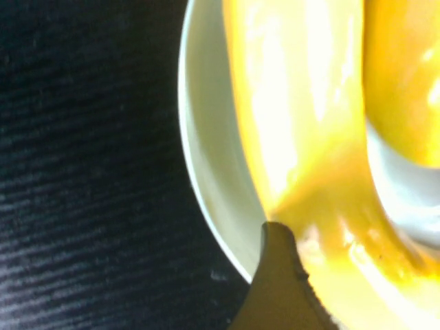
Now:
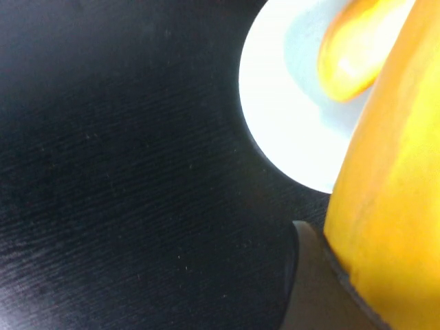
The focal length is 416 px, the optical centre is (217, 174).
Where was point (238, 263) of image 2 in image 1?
out of view
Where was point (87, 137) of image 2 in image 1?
out of view
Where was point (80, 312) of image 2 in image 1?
out of view
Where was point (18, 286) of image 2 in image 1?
out of view
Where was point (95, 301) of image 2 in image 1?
out of view
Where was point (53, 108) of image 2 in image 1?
out of view
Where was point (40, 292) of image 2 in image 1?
out of view
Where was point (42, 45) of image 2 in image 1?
out of view
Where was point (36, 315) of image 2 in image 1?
out of view
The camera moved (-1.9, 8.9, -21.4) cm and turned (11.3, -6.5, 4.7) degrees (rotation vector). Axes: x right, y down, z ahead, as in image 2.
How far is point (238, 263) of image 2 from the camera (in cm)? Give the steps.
In image 1: out of view, so can't triangulate
Depth ≈ 32.8 cm
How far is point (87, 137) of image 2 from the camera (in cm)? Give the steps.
In image 1: out of view, so can't triangulate
Depth ≈ 32.8 cm
